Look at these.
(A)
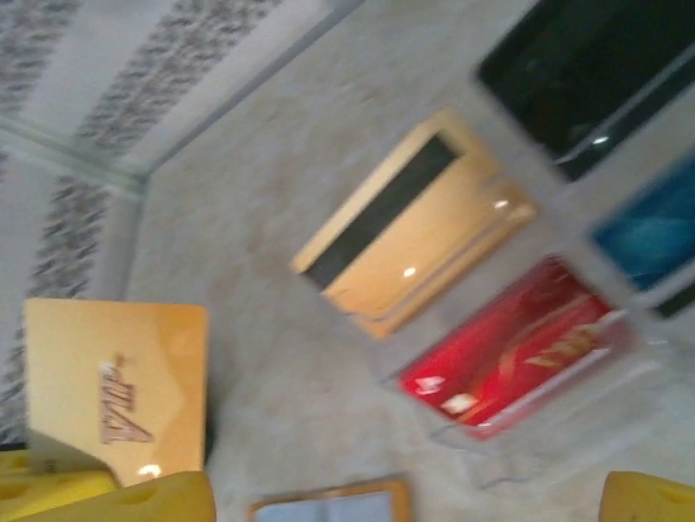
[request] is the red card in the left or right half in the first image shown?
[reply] right
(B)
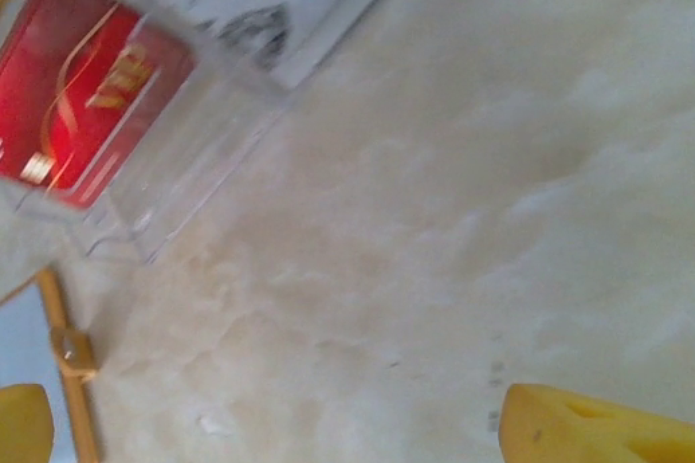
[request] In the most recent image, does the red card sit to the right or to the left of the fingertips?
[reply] left
